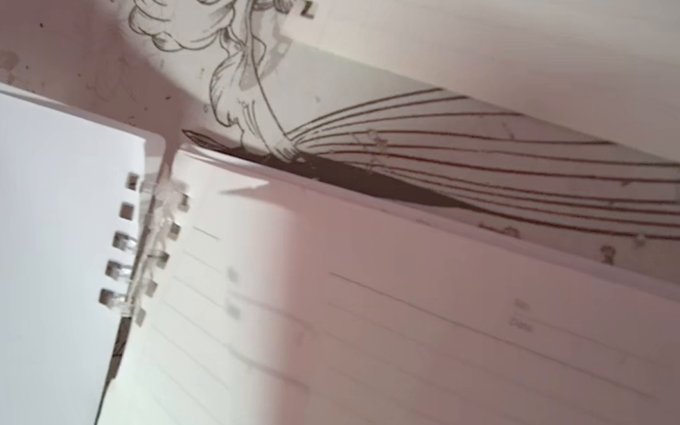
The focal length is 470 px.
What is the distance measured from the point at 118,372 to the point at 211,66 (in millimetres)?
109

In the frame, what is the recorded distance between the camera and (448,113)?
13.7 cm

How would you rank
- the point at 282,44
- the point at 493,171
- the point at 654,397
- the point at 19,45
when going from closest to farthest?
the point at 654,397
the point at 493,171
the point at 282,44
the point at 19,45

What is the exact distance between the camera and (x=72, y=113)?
0.485 ft

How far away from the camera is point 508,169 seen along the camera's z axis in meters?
0.132

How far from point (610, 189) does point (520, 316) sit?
0.035m

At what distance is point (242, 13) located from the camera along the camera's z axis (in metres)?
0.160

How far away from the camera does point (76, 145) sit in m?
0.147

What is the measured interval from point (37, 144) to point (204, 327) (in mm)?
81

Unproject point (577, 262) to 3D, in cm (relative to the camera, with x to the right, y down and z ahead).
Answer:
(5.5, 1.1, 12.6)

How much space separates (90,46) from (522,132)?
16.6 centimetres

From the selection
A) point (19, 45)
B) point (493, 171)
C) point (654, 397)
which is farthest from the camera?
point (19, 45)

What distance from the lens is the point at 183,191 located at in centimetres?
15.5

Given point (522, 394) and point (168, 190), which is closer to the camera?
point (522, 394)

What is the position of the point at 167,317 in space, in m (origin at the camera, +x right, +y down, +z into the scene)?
(-0.059, 0.033, 0.150)

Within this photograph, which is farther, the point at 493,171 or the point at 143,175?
the point at 143,175

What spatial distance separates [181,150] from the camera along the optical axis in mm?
162

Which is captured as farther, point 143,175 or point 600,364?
point 143,175

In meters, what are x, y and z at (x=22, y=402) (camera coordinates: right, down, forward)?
(-0.117, 0.066, 0.153)

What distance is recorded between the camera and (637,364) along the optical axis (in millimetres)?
114

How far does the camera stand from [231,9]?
0.530ft

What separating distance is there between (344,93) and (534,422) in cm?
9.4
